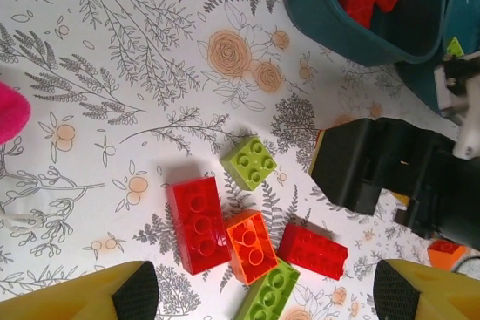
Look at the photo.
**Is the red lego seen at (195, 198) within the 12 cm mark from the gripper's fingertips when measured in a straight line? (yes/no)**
no

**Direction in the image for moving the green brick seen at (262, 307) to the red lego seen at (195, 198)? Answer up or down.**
up

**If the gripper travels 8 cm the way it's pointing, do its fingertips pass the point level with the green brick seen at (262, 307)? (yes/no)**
no

